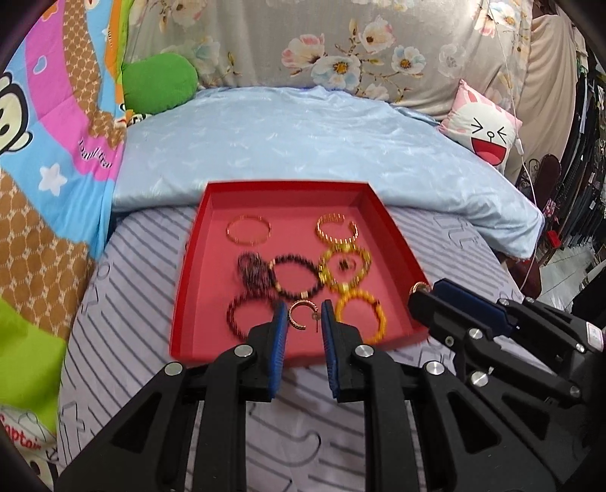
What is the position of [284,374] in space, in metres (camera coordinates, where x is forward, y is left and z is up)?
(0.185, 0.016, -0.115)

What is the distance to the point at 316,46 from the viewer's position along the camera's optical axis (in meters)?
0.701

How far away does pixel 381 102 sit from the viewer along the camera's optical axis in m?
0.879

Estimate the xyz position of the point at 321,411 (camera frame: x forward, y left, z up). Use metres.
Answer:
(0.163, -0.016, -0.142)

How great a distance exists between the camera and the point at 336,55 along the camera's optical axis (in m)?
0.739

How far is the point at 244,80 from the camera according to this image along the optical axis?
0.802 metres

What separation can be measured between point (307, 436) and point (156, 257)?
0.870 ft

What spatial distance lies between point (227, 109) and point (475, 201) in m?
0.730

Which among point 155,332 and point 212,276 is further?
point 212,276

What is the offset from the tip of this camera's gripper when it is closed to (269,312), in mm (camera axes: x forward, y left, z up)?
(97, 33, -32)

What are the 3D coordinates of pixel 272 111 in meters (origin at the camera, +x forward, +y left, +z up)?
(0.626, 0.095, 0.415)

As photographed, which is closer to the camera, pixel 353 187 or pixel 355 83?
pixel 353 187

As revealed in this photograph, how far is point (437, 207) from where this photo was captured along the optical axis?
1.274 feet

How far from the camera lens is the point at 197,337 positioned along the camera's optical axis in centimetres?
19.7

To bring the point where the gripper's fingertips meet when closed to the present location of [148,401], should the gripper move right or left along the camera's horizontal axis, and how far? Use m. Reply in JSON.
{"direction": "left", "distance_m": 0.049}

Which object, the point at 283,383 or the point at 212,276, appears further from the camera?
the point at 212,276

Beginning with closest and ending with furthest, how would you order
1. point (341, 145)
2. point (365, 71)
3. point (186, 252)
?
point (186, 252) → point (341, 145) → point (365, 71)

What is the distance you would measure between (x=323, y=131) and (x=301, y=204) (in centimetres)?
28.7

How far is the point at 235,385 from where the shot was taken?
62mm

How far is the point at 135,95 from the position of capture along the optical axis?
0.514m

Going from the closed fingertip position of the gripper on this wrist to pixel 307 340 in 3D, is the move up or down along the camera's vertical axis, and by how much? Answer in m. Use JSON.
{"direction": "down", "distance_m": 0.056}

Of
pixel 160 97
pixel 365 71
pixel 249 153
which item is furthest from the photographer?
pixel 365 71

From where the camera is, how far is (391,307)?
0.243 metres

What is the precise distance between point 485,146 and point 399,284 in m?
0.951

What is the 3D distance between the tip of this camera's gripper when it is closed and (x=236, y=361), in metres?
0.062

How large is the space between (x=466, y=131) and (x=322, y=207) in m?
0.904

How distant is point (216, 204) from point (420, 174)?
1.342 ft
